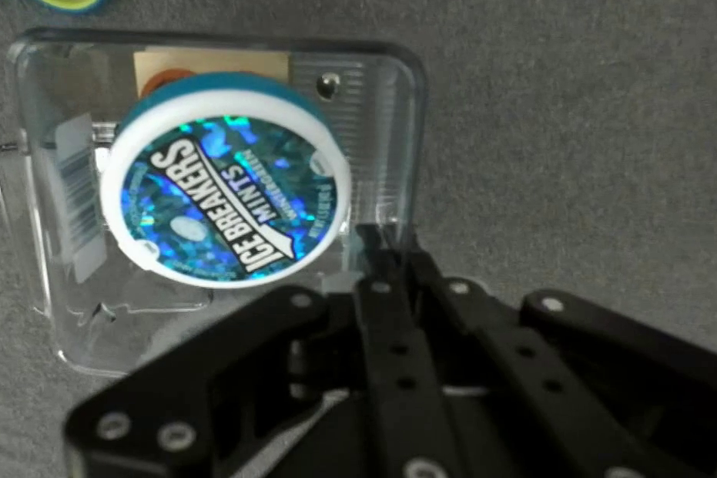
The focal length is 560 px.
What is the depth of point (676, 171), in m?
0.371
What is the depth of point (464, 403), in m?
0.093
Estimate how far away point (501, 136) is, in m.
0.357
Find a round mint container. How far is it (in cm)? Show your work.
Pixel: (225, 178)
Edge pixels: (101, 180), (350, 180)
Span in the image = 350 − 101 = 249 px
Actual span ≈ 7.0 cm
Depth = focal length × actual span / span in the image = 560 × 7.0 / 249 = 15.7 cm
